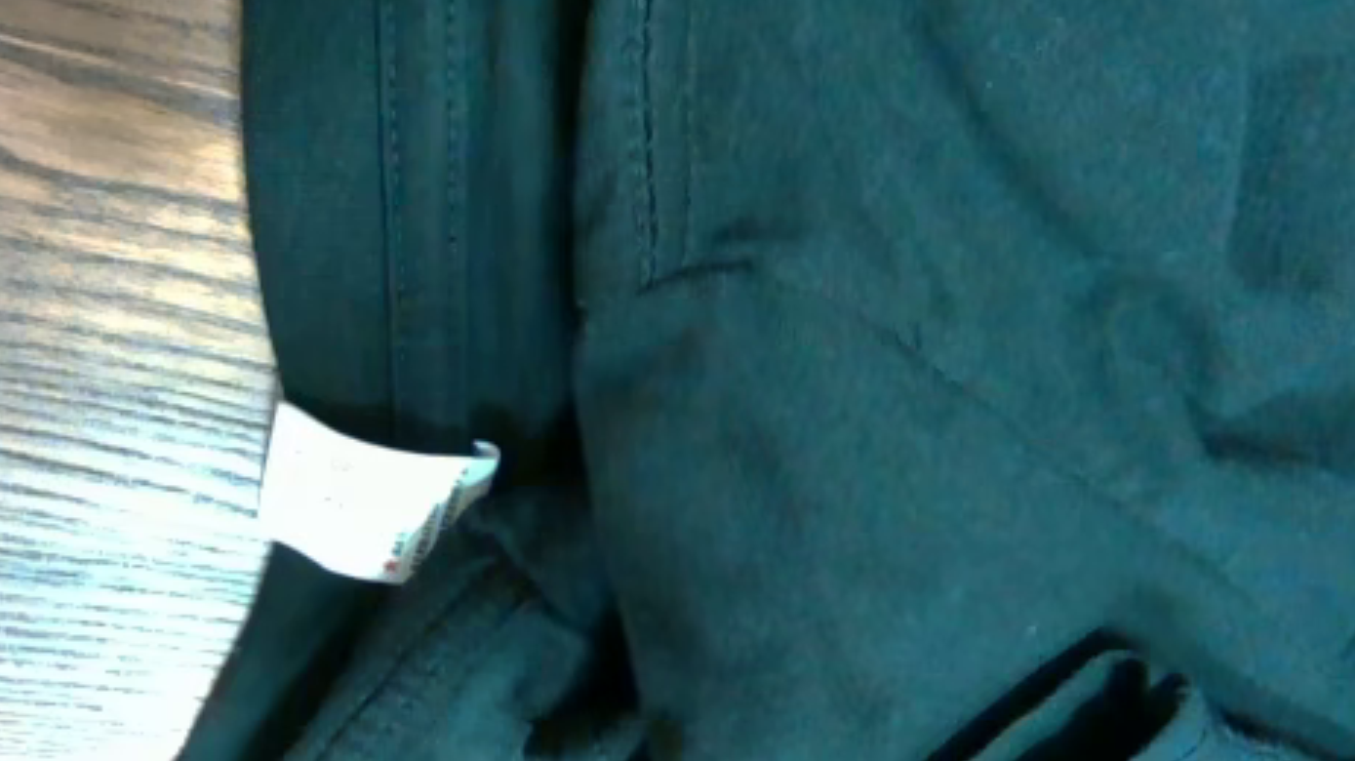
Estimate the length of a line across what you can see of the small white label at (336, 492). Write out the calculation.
Actual span ~ 3.1 cm
Opposite edges: (264, 478), (456, 517)
Span in the image = sqrt((456 - 264)**2 + (517 - 478)**2) = 196 px
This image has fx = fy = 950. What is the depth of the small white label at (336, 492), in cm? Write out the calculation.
Depth = focal length * actual span / span in the image = 950 * 3.1 / 196 = 15.0 cm
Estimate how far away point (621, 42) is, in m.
0.119
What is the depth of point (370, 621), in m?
0.159
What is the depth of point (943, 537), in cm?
15.4
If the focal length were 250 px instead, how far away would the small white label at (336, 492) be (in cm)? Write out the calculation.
Depth = focal length * actual span / span in the image = 250 * 3.1 / 196 = 4.0 cm
